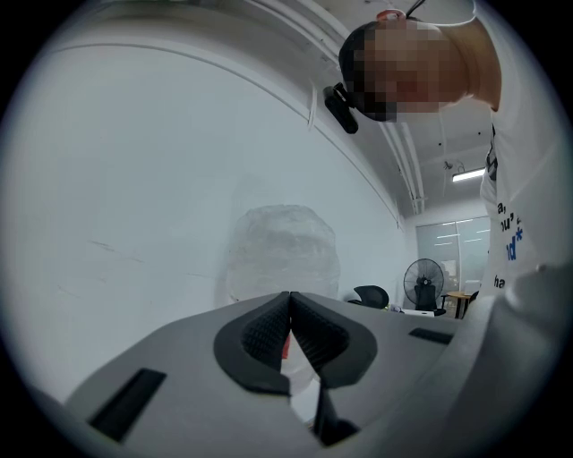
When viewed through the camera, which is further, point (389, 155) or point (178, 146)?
point (389, 155)

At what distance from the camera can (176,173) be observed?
30.2 centimetres

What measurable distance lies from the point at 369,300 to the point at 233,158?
3.089 ft

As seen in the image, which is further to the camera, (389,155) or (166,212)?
(389,155)

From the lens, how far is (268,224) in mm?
216

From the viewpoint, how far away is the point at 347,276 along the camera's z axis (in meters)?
0.751

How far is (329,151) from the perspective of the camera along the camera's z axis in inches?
32.79

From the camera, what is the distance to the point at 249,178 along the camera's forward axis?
1.457 ft

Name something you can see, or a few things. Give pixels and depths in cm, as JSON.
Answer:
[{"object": "bottle", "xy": [281, 254], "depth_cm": 20.7}]

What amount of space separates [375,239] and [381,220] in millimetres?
406

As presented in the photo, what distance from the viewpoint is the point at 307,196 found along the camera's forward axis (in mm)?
615

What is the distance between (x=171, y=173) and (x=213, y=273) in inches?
11.93

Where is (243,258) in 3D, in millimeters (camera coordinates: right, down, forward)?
(-74, 53, 214)

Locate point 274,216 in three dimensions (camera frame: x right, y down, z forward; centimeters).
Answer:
(-2.2, -1.9, 22.6)

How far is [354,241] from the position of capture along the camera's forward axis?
2.794 feet

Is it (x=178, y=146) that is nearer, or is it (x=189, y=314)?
(x=189, y=314)

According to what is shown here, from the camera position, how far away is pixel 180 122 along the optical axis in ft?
1.006

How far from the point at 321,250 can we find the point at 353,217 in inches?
30.36
